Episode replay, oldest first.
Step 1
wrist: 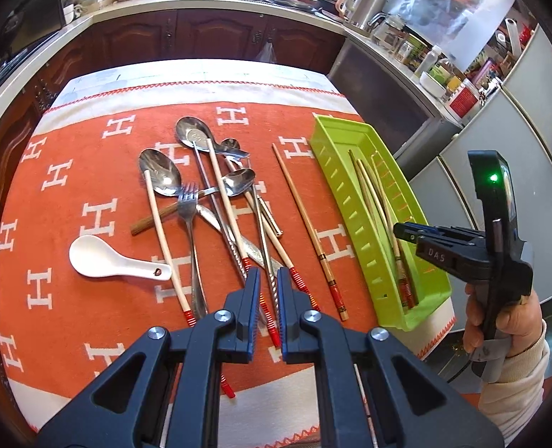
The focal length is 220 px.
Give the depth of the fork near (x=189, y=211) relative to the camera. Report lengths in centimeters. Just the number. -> 19.7
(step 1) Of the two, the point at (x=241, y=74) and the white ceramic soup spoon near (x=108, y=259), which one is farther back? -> point at (x=241, y=74)
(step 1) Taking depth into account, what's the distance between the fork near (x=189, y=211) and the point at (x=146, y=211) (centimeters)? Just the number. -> 5.4
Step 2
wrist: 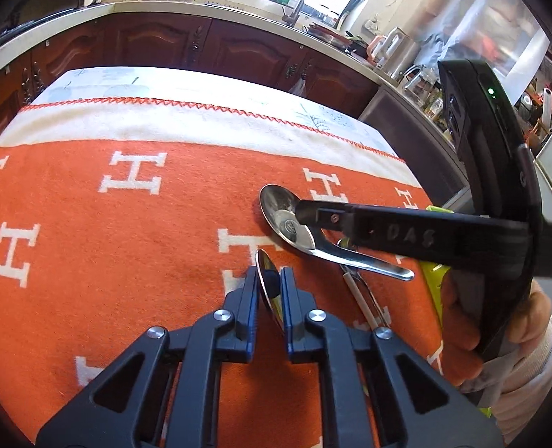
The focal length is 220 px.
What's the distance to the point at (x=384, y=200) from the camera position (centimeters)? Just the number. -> 25.0
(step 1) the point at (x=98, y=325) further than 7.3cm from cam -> yes
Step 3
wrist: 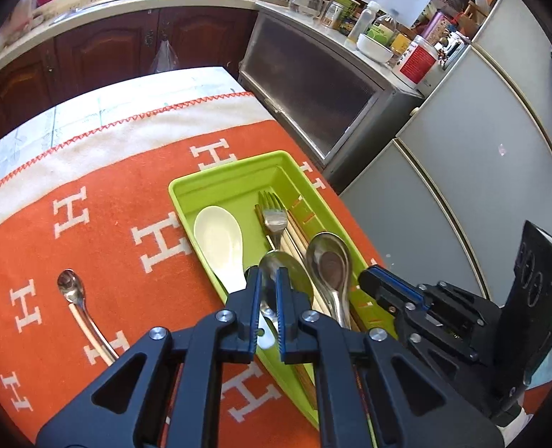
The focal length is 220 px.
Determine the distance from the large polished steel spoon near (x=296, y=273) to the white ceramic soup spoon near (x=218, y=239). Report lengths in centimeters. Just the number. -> 7.0
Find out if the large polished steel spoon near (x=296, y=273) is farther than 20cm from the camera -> no
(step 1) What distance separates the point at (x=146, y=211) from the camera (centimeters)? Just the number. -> 20.2
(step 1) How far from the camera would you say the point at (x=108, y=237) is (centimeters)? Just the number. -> 17.6
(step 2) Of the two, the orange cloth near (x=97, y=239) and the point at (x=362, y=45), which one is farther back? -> point at (x=362, y=45)
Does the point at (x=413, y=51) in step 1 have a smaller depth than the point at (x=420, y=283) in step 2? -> no
